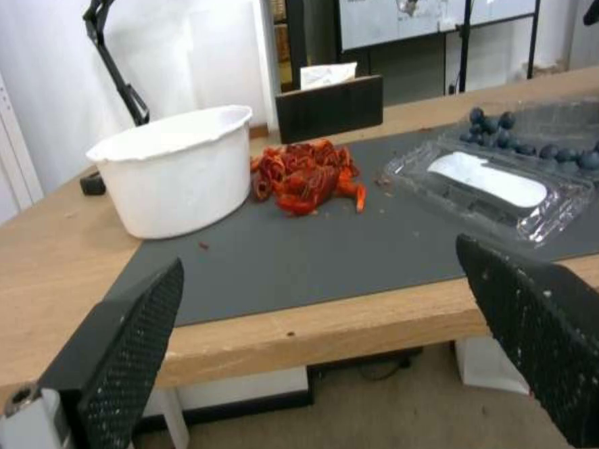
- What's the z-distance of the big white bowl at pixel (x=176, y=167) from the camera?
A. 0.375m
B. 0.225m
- A
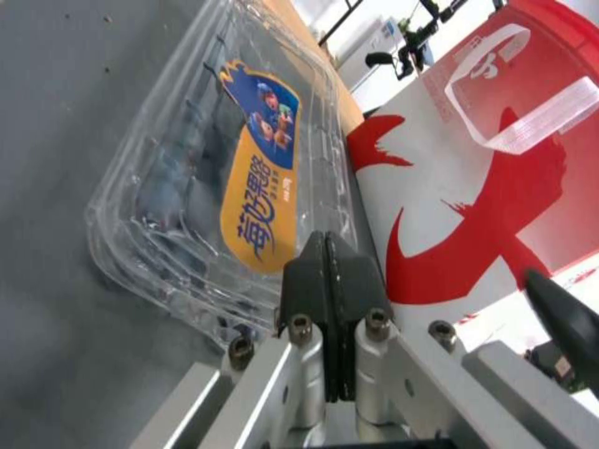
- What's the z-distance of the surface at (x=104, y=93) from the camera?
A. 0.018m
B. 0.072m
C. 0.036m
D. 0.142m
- D
